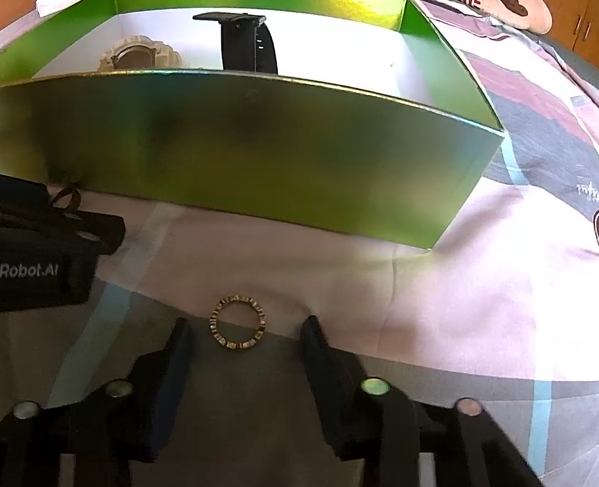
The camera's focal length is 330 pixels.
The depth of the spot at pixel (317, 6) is 9 inches.
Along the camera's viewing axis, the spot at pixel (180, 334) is 4 inches out.
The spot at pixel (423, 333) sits 5 inches from the camera.
